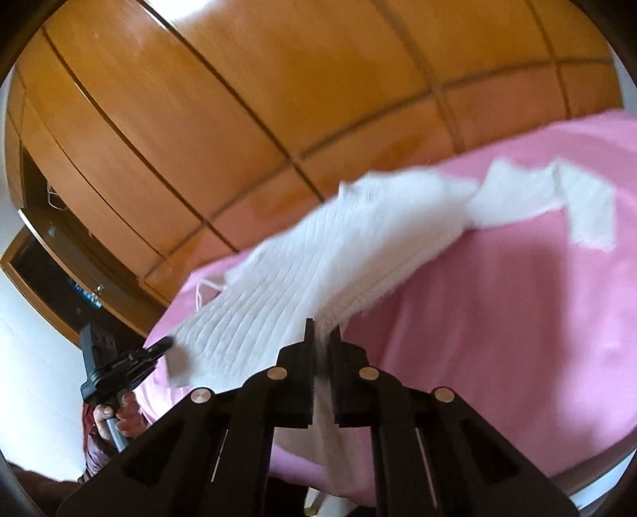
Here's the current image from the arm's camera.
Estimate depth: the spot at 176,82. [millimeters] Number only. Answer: 422
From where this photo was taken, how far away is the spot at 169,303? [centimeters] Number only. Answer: 113.1
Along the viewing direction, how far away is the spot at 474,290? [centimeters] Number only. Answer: 23.8
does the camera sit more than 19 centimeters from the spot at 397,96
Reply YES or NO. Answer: YES
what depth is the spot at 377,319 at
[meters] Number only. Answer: 0.294
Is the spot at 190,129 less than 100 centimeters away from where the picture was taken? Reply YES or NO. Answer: YES
